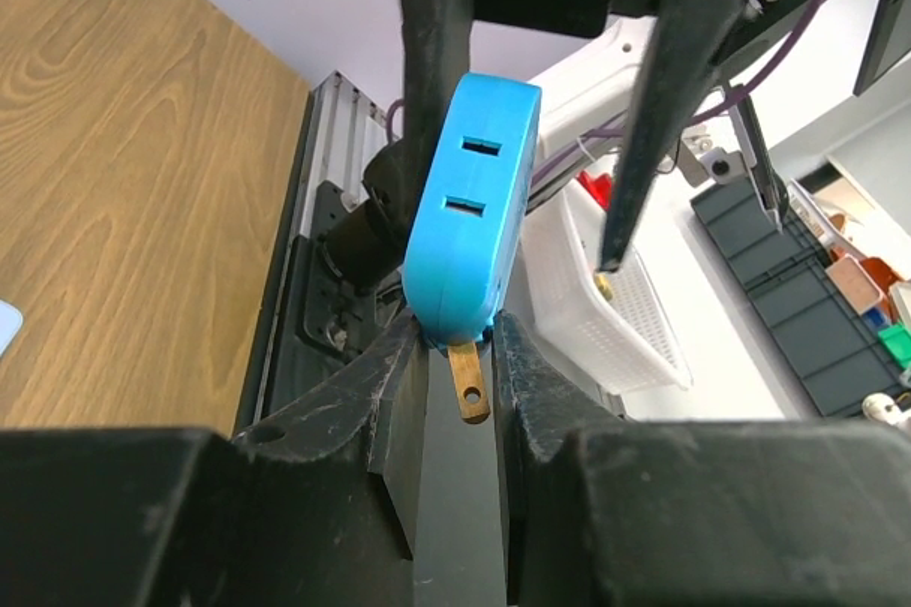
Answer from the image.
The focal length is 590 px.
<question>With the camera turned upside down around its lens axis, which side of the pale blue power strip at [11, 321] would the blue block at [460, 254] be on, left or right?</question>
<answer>left</answer>
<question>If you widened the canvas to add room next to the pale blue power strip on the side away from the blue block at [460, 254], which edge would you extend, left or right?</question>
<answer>left</answer>
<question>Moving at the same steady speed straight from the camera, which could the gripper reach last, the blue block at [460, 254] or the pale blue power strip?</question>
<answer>the pale blue power strip</answer>
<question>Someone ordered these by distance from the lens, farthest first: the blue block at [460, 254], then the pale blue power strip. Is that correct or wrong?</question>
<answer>wrong</answer>
